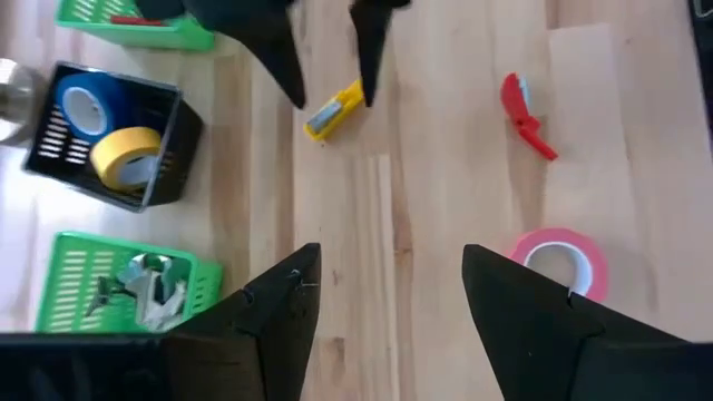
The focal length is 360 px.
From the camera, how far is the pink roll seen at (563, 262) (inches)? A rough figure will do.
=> 10in
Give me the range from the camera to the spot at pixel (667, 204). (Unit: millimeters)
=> 255mm
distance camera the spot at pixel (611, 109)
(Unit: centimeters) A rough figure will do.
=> 27cm
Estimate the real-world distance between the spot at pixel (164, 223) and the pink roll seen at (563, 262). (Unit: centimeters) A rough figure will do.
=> 36cm
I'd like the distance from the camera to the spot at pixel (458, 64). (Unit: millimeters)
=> 304mm
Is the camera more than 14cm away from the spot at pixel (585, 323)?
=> no
